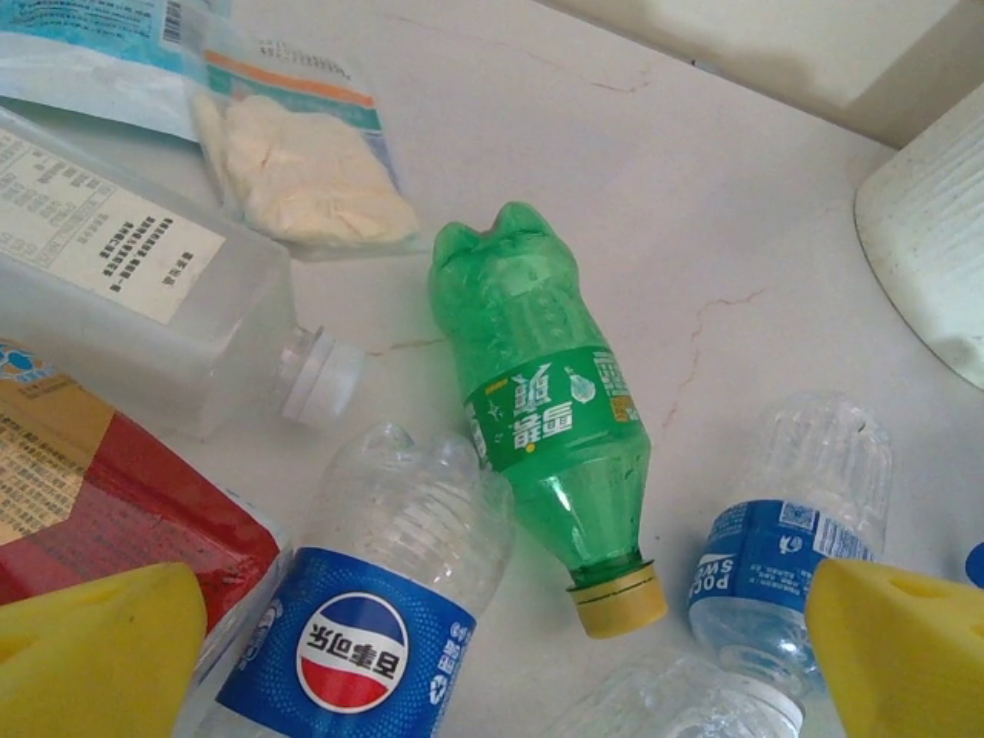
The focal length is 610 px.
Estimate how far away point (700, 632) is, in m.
0.239
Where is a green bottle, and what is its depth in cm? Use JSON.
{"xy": [555, 423], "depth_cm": 19.9}
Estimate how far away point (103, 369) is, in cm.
16.2
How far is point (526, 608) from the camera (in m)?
0.226
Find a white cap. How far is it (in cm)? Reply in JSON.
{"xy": [323, 391], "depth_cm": 18.6}
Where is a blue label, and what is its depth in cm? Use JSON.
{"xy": [354, 654], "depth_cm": 14.3}
